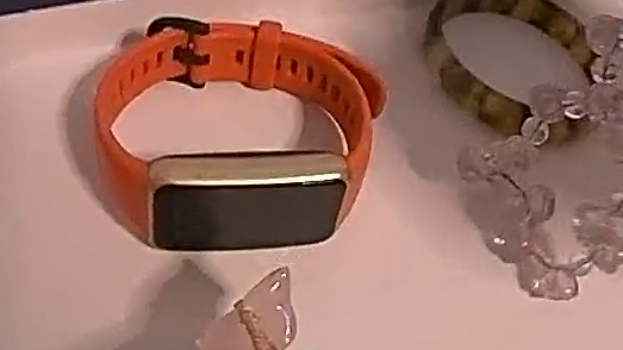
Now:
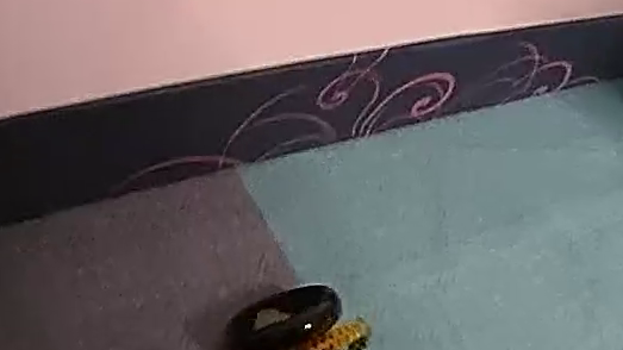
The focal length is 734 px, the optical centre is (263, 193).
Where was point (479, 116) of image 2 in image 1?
out of view
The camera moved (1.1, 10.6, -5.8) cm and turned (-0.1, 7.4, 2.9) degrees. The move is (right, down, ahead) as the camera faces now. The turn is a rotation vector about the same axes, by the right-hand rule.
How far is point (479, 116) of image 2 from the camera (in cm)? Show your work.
Same point in image 1: out of view, so can't triangulate
Depth by eye ≈ 19.3 cm
